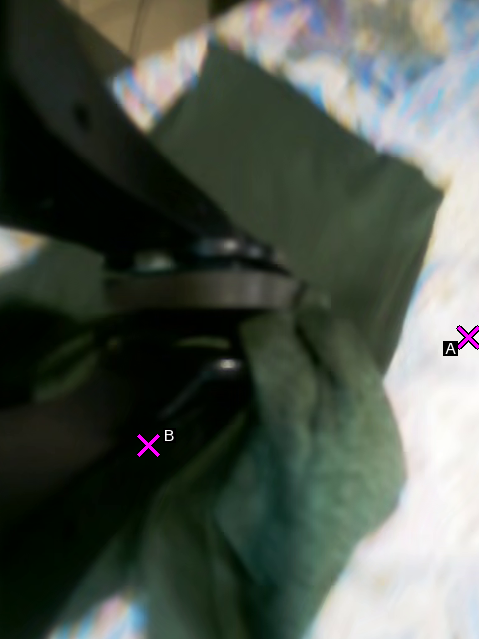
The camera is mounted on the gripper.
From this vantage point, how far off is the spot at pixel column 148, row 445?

Roughly 7.0 cm.

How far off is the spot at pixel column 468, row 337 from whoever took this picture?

The spot at pixel column 468, row 337 sits about 26.8 cm away.

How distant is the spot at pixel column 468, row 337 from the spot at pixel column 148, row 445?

approx 24.7 cm

